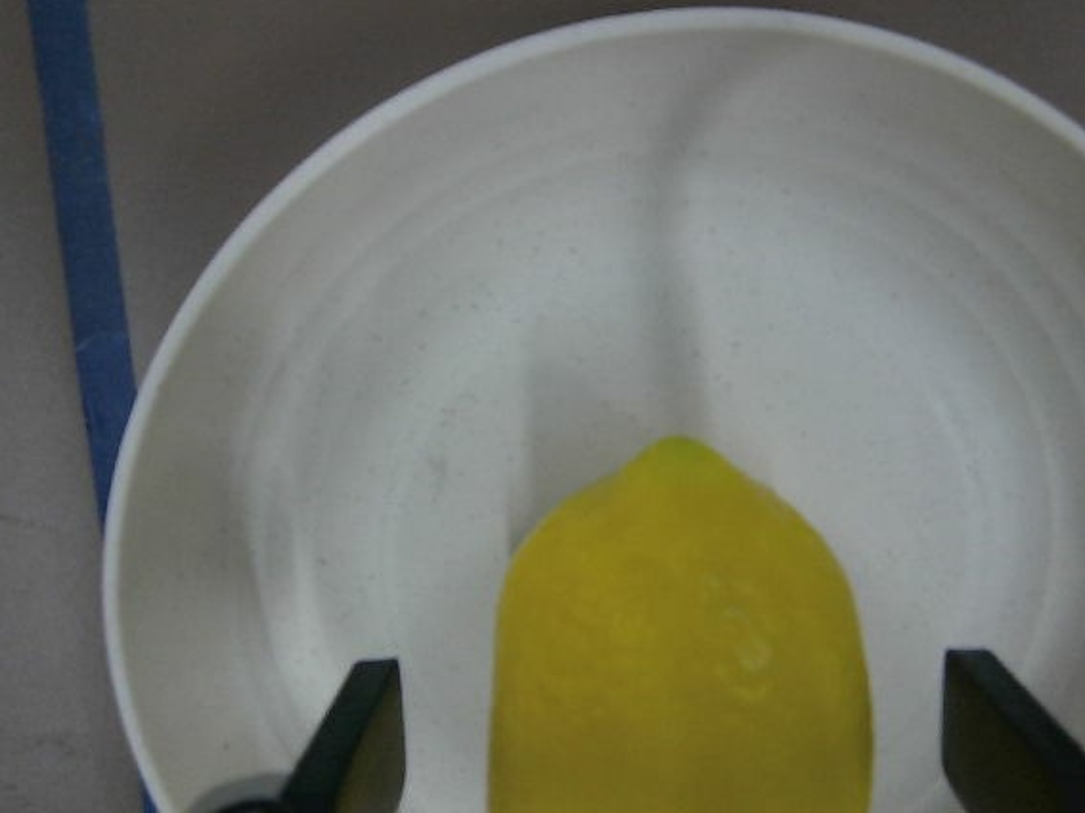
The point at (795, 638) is 5.5 centimeters above the work surface.
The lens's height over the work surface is 16.1 centimeters.
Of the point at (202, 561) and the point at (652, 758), the point at (202, 561) is lower.
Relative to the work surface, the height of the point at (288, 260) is 2.0 centimeters.
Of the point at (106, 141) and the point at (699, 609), the point at (699, 609) is higher.
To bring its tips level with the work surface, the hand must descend 1.7 centimeters.
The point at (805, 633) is 5.4 centimeters above the work surface.
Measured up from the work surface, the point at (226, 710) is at 1.6 centimeters.
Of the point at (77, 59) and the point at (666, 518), the point at (666, 518) is higher.
